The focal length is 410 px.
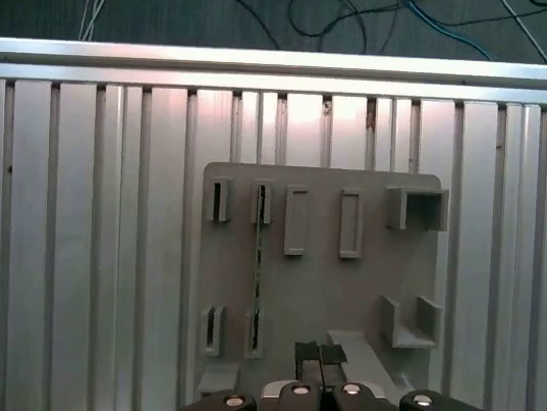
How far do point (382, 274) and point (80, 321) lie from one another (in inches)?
10.56

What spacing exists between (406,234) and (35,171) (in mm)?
330

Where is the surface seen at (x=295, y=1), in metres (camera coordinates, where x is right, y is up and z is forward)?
(0.066, 0.596, 1.171)

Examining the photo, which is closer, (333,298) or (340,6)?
(333,298)

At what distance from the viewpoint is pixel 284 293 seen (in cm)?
35.0

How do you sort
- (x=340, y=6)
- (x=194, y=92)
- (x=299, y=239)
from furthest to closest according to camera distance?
(x=340, y=6), (x=194, y=92), (x=299, y=239)

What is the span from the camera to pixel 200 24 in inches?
46.52

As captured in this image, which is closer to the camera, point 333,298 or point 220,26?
point 333,298

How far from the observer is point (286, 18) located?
1.173 m

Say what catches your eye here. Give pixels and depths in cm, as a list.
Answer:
- grey plastic holder [320,281]: 34.9 cm
- ribbed aluminium table [91,241]: 36.0 cm
- floor [376,0]: 116.5 cm

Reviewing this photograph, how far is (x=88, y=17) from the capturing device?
119.9 centimetres

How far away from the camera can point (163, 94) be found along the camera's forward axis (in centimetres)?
35.9

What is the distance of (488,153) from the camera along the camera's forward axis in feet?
1.158

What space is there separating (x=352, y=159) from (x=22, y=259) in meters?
0.303

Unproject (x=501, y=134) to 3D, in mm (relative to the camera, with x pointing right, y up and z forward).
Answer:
(209, 65, 358)

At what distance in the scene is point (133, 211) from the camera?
360mm

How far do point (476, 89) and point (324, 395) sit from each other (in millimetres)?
325

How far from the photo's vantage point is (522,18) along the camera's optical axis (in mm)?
1158
